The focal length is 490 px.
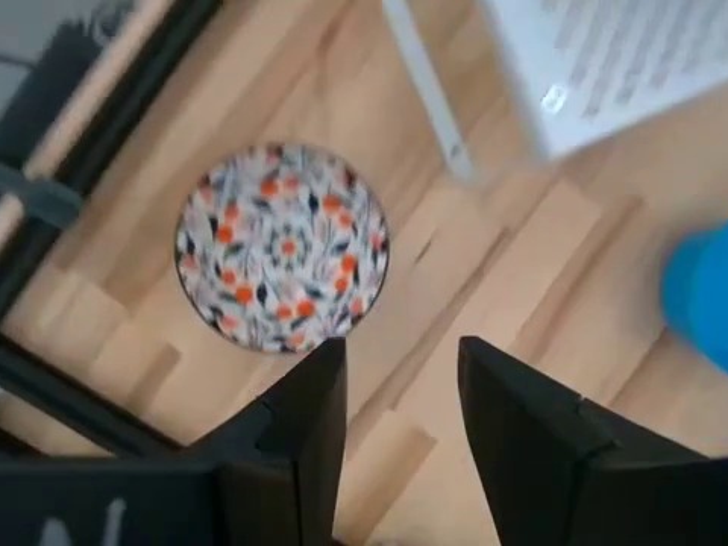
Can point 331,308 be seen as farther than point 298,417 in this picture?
Yes

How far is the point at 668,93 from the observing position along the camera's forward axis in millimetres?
211

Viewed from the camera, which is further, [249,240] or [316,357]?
[249,240]

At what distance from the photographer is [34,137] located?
12.22 inches

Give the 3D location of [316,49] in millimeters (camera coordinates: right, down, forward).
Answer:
(-32, -147, 324)

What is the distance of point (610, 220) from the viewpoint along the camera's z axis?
356 millimetres

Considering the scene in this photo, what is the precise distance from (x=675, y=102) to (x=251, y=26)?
249mm

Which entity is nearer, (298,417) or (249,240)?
(298,417)

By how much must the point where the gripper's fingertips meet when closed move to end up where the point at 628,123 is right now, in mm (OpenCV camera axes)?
(104, -84, 101)

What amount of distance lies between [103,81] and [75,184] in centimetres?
6.7

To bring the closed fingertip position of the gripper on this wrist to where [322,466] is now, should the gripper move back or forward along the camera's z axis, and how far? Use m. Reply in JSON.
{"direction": "back", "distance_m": 0.037}

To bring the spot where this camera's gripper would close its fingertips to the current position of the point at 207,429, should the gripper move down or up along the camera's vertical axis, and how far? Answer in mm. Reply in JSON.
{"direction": "down", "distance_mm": 89}

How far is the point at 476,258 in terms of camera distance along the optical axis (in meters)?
0.348

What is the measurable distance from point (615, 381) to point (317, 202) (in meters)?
0.257

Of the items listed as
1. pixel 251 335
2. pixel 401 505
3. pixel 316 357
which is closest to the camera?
pixel 316 357

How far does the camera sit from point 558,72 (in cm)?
20.6

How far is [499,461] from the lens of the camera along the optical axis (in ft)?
0.273

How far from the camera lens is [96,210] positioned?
318 millimetres

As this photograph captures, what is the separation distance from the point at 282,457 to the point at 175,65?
317 millimetres

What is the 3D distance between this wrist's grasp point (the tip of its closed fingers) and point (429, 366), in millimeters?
248

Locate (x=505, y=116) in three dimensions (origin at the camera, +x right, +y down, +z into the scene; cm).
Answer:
(9.8, -10.9, 34.1)

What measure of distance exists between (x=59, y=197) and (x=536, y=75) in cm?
27.5

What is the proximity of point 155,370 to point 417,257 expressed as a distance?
19.5 centimetres

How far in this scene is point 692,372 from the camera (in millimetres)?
372

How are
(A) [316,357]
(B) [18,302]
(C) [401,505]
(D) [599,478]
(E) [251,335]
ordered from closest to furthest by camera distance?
(D) [599,478], (A) [316,357], (E) [251,335], (B) [18,302], (C) [401,505]

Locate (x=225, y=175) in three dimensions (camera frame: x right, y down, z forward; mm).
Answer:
(-79, -56, 280)

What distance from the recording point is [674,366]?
370 millimetres
